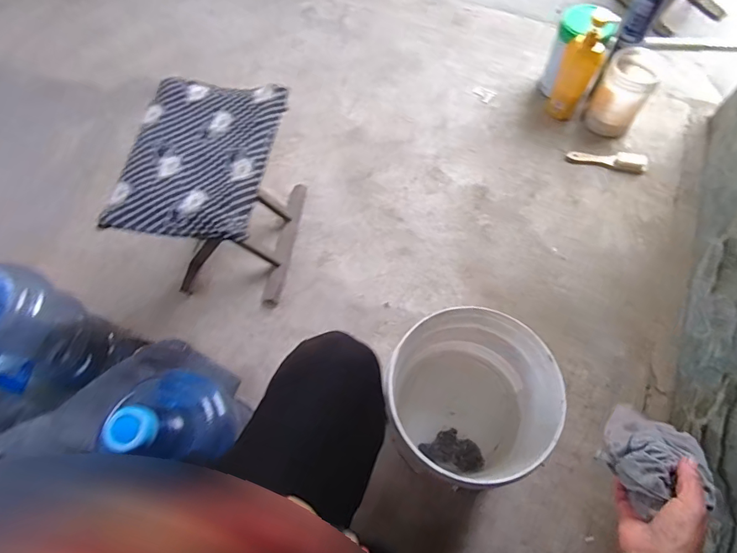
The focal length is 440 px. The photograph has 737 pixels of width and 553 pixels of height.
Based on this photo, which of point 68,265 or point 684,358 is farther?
point 68,265

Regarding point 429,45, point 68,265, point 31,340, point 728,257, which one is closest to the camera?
point 31,340

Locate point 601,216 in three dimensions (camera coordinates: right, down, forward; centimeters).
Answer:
(55.2, -14.2, 103.9)

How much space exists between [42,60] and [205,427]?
121.1 cm

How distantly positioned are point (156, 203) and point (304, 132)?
551mm

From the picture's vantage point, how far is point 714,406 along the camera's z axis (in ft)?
2.439

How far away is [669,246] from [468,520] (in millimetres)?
744

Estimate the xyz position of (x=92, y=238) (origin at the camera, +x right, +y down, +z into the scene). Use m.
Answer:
(-0.671, -0.092, 1.063)

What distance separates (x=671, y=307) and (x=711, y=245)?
0.152 meters

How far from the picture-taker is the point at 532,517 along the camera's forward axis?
31.54 inches

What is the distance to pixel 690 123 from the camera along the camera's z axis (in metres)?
1.145

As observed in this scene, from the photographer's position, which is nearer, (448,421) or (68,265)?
(448,421)

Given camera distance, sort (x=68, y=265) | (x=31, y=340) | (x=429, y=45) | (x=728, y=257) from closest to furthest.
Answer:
(x=31, y=340) → (x=728, y=257) → (x=68, y=265) → (x=429, y=45)

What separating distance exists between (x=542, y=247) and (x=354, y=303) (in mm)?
458

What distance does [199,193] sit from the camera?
0.728m

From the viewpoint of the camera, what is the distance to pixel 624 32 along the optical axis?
1032mm

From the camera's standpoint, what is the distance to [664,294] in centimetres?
95.7

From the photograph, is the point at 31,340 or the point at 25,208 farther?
the point at 25,208

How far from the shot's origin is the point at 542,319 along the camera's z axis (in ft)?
3.183

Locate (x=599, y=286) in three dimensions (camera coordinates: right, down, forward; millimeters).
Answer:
(518, 22, 986)

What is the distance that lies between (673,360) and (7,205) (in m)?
1.529

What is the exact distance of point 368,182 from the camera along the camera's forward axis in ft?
3.678

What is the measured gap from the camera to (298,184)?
1096mm
